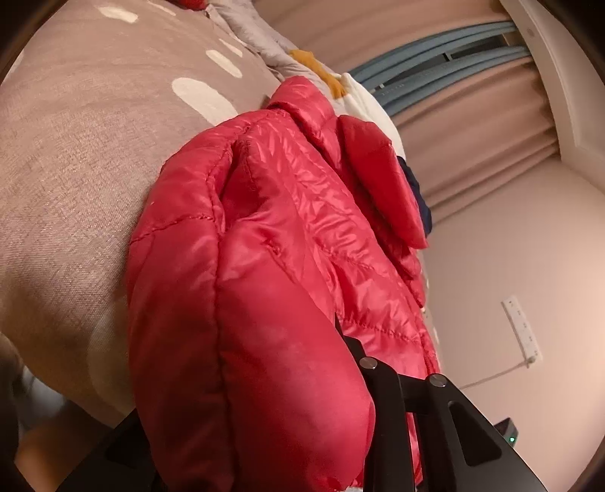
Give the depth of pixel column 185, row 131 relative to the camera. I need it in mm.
~102 millimetres
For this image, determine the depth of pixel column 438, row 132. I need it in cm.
~117.5 centimetres
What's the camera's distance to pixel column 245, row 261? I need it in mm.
~63 millimetres
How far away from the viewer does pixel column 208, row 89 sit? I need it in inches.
~5.7 inches
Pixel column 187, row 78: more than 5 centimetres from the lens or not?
Yes
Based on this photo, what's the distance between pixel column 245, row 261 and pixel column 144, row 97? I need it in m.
~0.114 metres
